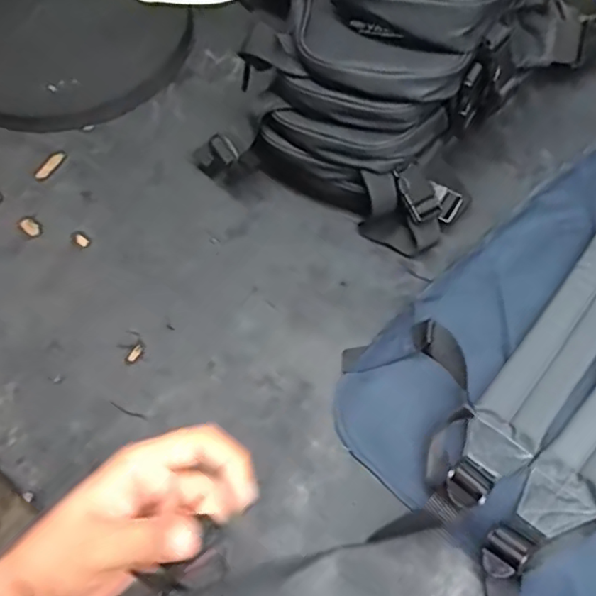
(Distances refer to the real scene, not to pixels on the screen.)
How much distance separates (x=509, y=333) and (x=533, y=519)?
15.3cm

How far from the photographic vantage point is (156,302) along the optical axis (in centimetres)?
54.5

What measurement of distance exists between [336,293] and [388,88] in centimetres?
18.0

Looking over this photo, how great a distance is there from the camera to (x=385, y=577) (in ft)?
1.284

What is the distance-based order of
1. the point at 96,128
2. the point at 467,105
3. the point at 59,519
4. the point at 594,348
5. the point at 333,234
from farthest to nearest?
the point at 96,128, the point at 333,234, the point at 467,105, the point at 594,348, the point at 59,519

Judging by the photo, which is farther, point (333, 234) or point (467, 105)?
point (333, 234)

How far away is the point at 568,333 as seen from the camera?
0.446 metres

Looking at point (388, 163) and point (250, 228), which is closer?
point (388, 163)

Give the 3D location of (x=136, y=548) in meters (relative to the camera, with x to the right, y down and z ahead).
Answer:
(-0.068, 0.109, 0.249)

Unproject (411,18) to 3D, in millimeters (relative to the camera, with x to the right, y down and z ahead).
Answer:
(90, -213, 447)

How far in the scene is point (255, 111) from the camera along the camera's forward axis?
533 millimetres

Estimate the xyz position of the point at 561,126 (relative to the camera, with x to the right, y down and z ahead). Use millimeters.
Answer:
(287, -183, 596)

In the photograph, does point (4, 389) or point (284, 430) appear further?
point (4, 389)

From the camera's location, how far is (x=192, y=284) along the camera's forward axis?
1.808 ft

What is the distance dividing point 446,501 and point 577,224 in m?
0.296

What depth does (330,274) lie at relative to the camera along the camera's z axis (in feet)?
1.766

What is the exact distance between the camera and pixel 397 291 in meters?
0.512

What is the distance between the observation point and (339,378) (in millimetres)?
472

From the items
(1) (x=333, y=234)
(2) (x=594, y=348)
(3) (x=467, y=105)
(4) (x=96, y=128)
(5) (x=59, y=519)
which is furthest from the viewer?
(4) (x=96, y=128)

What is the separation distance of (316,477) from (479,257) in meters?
0.249

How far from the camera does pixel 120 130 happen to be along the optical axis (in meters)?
0.664

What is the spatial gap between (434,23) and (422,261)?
7.64 inches

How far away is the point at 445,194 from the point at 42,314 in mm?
385
